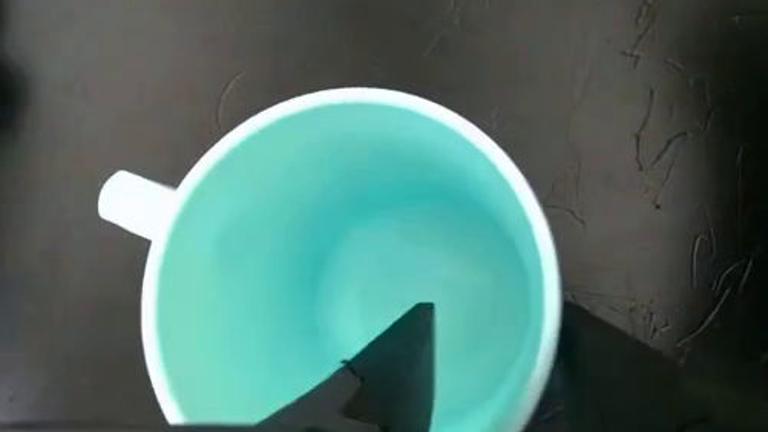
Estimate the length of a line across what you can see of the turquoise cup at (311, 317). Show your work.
True span ~ 8.4 cm
Endpoints: (147, 368), (552, 245)
Span in pixels = sqrt((552 - 147)**2 + (368 - 245)**2) = 423 px
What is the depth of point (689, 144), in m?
0.18
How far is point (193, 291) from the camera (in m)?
0.11
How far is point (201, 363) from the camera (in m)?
0.11
